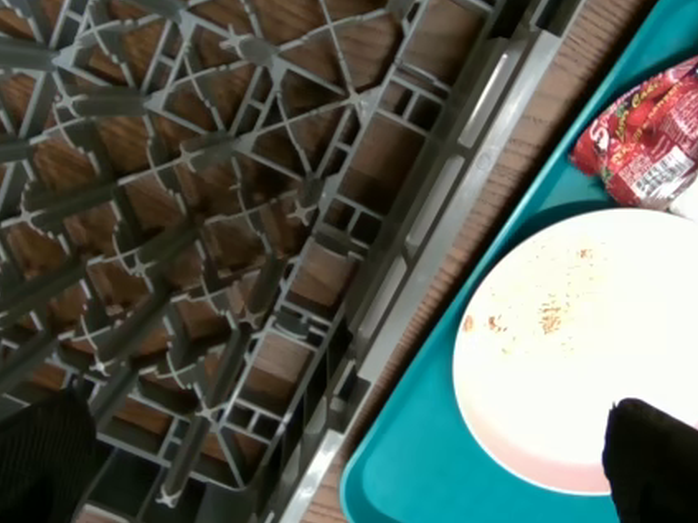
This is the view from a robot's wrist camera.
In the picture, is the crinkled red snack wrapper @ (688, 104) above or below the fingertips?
above
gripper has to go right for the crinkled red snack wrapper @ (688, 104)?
yes
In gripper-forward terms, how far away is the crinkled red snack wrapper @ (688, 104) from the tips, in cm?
21.9
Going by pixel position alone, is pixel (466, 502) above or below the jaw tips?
below
